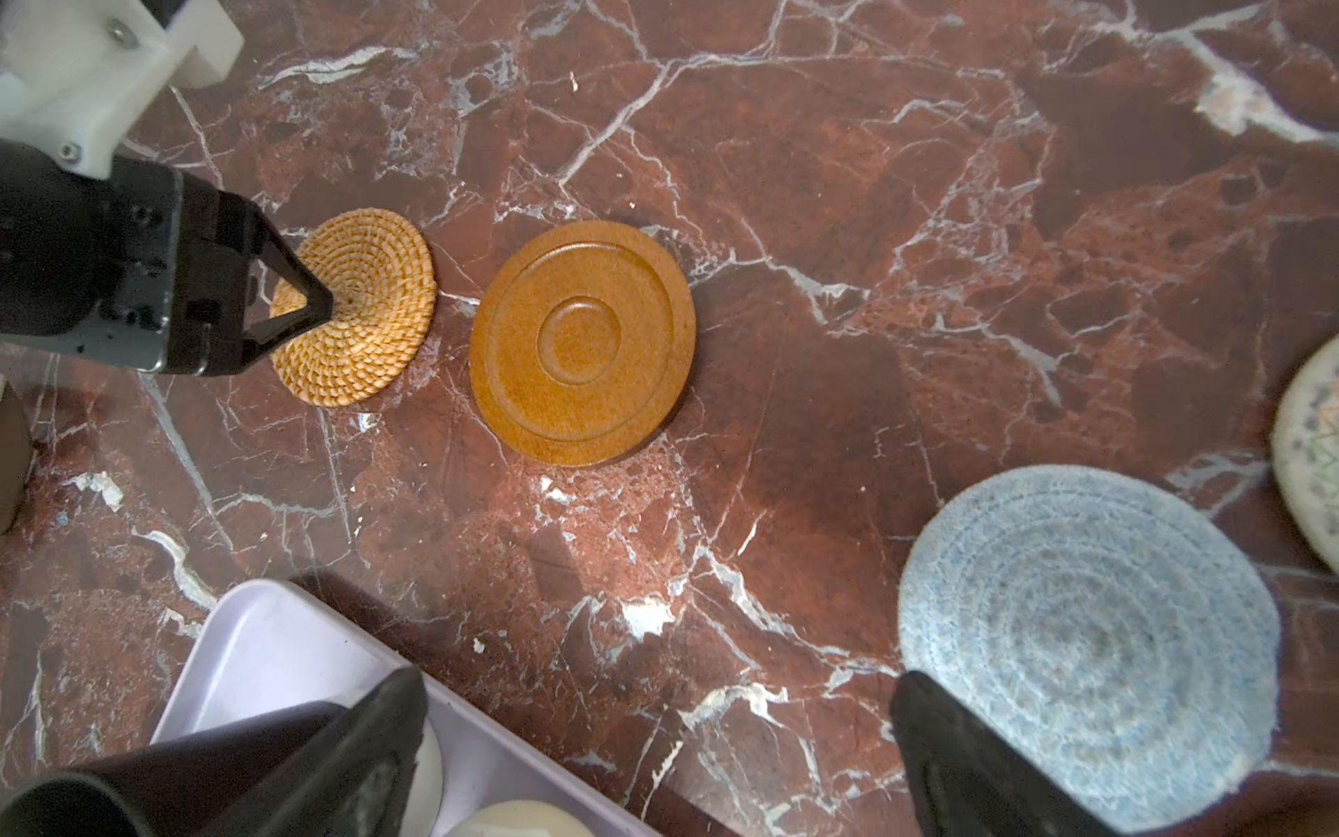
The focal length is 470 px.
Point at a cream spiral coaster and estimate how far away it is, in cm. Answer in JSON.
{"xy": [365, 251], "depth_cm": 26.0}
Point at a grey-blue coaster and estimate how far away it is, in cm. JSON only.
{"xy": [1090, 617], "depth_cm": 15.6}
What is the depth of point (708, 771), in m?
0.180
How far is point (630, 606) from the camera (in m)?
0.198
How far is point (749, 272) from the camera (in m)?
0.213
